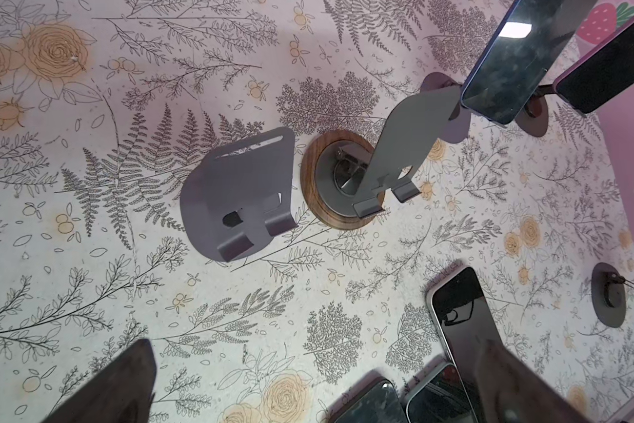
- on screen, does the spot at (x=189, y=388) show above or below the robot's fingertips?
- below
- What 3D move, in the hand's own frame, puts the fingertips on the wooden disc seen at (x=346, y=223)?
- right 3.0 cm, down 9.6 cm, forward 19.8 cm
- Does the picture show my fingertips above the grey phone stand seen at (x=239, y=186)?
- no
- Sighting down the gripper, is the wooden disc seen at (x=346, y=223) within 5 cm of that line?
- no
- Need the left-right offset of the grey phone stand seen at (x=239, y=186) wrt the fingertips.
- left 4.6 cm
